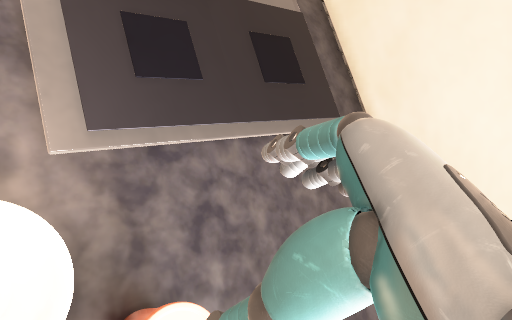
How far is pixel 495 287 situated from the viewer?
0.067 metres

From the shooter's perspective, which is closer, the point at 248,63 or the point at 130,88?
the point at 130,88

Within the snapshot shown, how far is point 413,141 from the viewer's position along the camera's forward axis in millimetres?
115

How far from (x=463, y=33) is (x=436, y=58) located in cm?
5.5

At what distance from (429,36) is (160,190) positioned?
0.544 m

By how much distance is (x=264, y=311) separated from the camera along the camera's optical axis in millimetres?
115

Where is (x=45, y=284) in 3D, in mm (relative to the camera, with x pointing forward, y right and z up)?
(314, -193, -114)

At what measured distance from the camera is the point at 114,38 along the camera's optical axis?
1.450 feet

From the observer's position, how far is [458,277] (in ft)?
0.230

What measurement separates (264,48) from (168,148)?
0.887 feet

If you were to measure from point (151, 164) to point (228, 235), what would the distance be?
139 mm

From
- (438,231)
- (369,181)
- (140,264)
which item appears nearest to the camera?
(438,231)

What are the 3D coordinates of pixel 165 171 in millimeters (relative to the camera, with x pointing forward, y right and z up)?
(439, -117, -15)

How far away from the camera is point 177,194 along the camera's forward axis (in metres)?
0.439

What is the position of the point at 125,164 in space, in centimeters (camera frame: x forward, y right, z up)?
(41.3, -15.8, -0.5)

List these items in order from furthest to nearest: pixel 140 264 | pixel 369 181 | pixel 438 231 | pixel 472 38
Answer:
pixel 472 38, pixel 140 264, pixel 369 181, pixel 438 231

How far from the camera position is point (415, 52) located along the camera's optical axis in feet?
2.110

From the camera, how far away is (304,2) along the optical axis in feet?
2.501

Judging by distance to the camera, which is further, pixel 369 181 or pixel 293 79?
pixel 293 79

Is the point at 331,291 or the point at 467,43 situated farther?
the point at 467,43

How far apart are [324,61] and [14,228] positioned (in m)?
0.621

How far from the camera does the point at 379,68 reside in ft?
2.307

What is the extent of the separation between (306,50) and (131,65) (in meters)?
0.365
